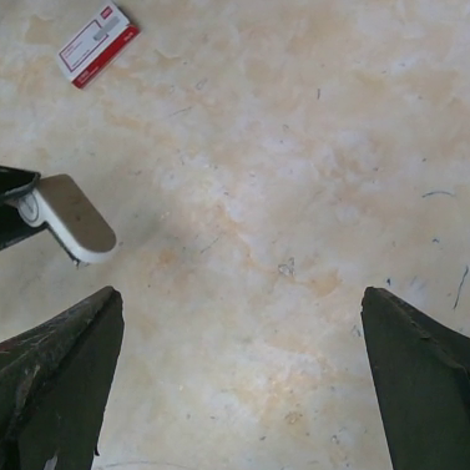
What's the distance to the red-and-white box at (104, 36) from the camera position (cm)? Looks like 38.9cm.
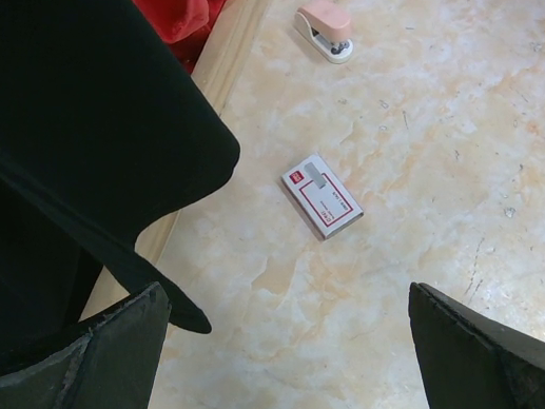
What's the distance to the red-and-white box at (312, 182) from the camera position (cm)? Looks like 35.1cm.
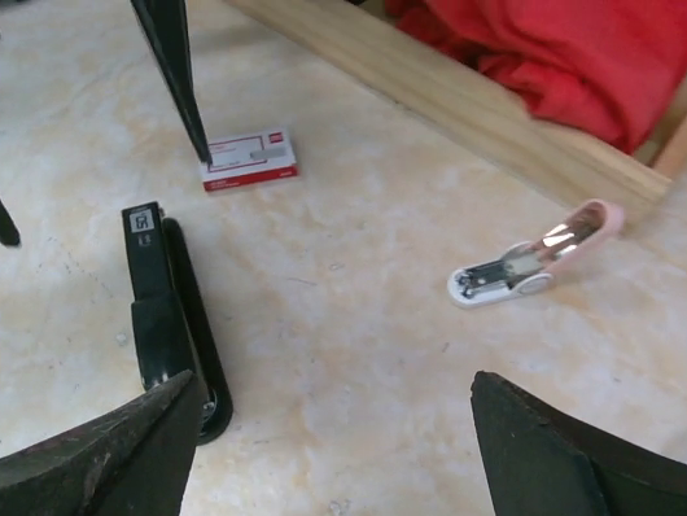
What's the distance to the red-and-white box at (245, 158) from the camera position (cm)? Looks like 36.7cm.
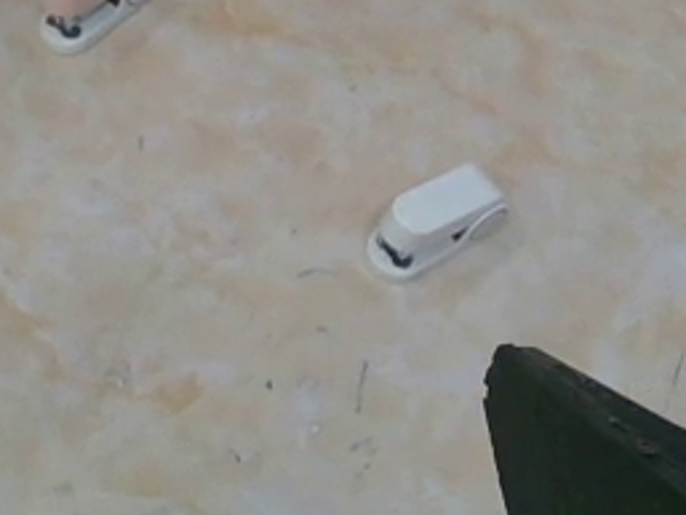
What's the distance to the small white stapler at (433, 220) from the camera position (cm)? Looks like 44.0cm.
